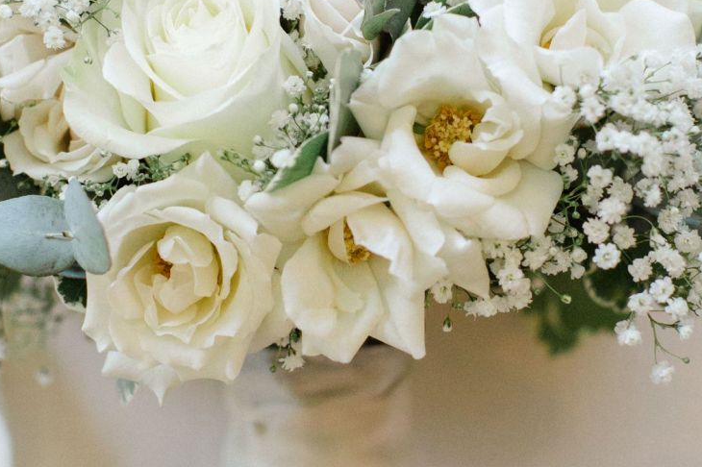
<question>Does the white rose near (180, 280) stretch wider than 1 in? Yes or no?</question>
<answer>Yes</answer>
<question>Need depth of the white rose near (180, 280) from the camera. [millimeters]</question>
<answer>362 mm</answer>
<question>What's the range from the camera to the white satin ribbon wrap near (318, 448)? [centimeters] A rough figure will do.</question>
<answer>46 cm</answer>
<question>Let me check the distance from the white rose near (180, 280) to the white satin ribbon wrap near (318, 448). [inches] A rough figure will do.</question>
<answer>5 in</answer>
